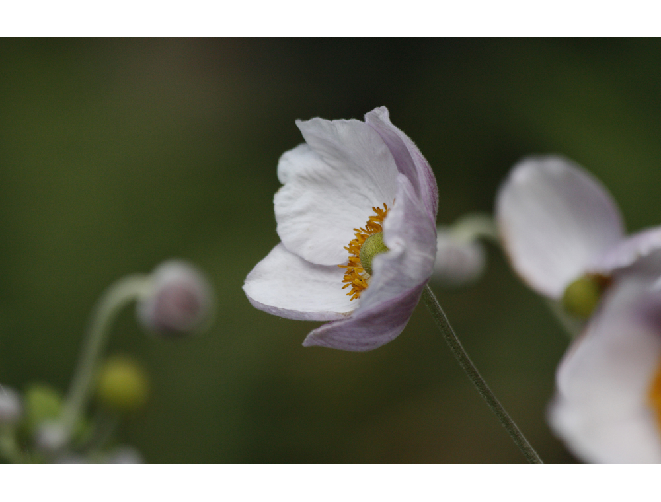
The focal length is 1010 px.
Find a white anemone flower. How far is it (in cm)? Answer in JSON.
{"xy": [350, 232], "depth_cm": 22.3}
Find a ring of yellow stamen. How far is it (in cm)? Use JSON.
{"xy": [354, 253], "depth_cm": 21.9}
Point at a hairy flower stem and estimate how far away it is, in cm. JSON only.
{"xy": [476, 376], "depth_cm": 18.1}
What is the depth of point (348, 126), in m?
0.21
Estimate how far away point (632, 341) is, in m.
0.19
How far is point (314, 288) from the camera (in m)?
0.22
